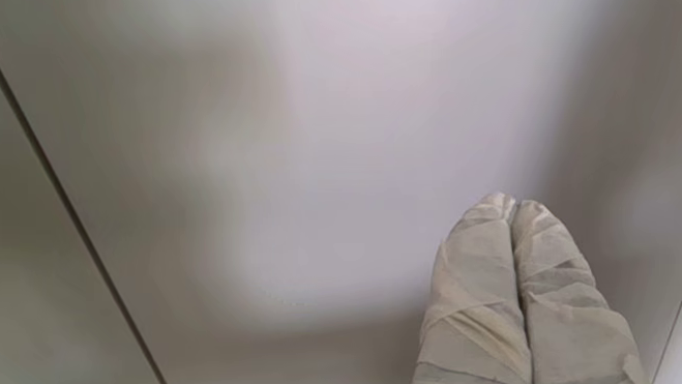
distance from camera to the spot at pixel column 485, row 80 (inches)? ~15.2 inches
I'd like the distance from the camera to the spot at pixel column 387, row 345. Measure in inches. ~20.3 inches
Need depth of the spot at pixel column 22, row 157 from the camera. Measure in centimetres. ~36.3 centimetres
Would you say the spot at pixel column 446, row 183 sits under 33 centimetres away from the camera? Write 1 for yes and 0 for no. 0
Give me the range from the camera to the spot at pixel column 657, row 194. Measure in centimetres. ~47.4 centimetres
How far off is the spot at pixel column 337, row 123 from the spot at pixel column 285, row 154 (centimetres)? ~3.4 centimetres
